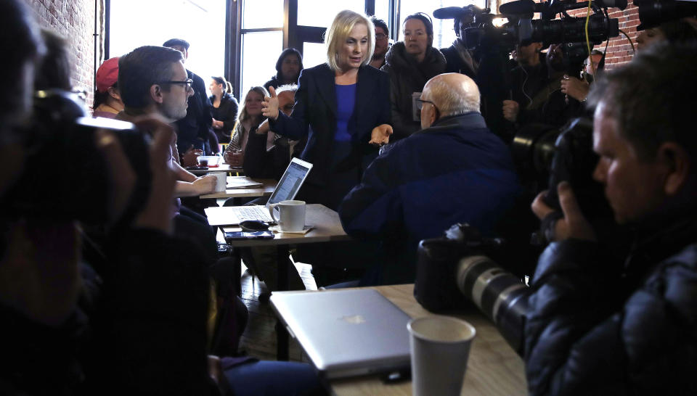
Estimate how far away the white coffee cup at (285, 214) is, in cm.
196.9
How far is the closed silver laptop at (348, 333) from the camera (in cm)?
96.7
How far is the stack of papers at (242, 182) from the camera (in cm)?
327.0
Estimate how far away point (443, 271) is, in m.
1.087
